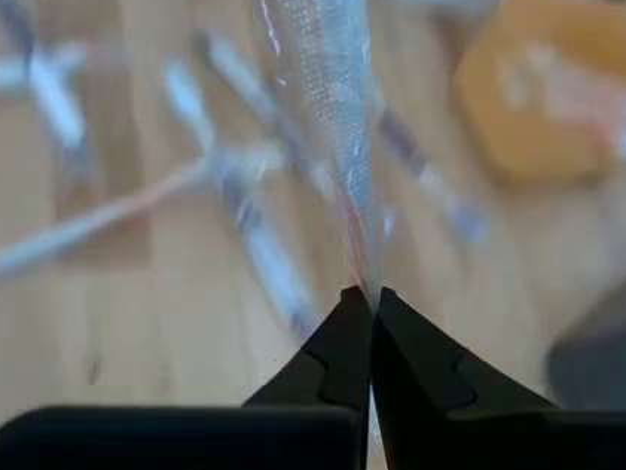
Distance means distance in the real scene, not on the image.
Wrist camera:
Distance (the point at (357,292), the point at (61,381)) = 0.18 m.
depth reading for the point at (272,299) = 0.28 m.
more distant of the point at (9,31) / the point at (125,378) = The point at (9,31).
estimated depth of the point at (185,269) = 0.26 m.
